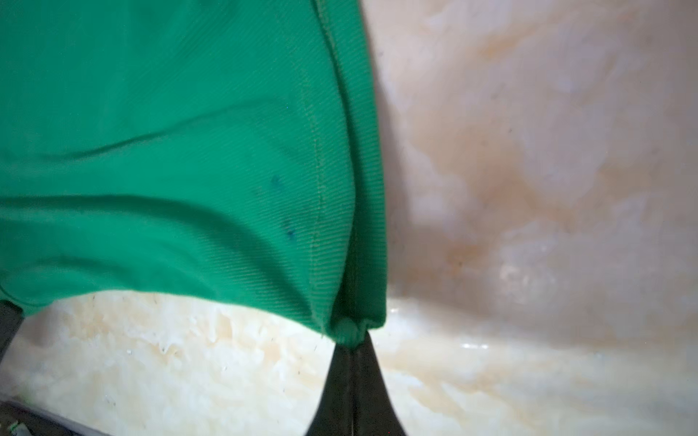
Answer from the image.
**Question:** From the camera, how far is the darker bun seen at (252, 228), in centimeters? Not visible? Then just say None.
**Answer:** None

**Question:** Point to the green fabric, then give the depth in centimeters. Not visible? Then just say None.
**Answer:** (170, 151), 11.9 cm

